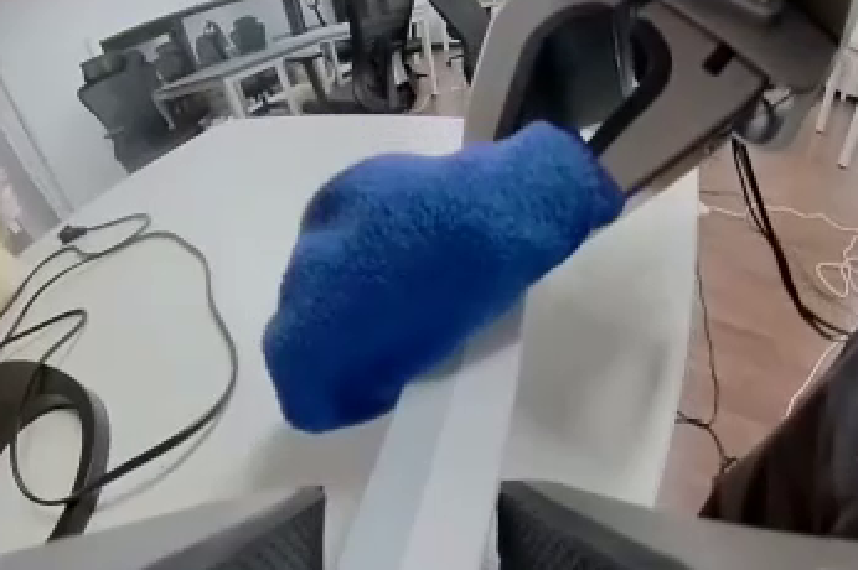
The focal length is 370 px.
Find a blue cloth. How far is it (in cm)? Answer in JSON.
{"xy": [415, 251], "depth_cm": 8.3}
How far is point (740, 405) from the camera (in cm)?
79.1
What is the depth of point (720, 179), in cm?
156.7
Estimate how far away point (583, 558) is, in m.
0.06
